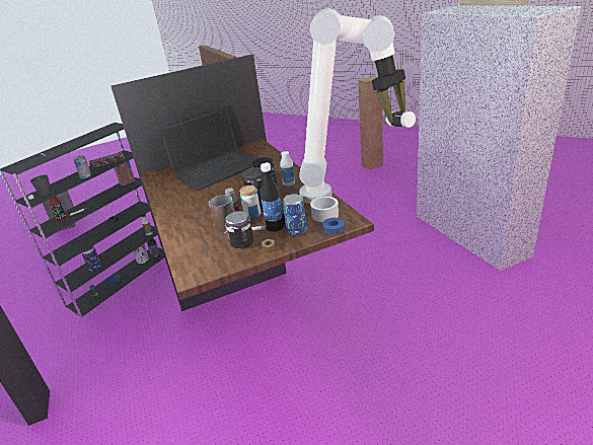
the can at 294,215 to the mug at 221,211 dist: 0.25 meters
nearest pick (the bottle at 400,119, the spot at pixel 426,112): the bottle at 400,119
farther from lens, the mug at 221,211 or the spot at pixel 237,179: the spot at pixel 237,179
